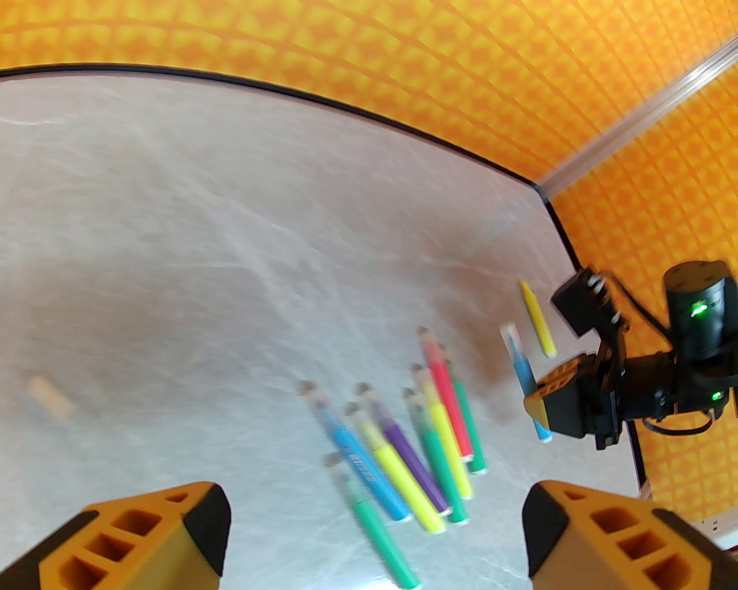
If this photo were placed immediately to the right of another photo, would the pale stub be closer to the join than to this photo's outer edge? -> yes
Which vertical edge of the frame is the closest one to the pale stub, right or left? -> left
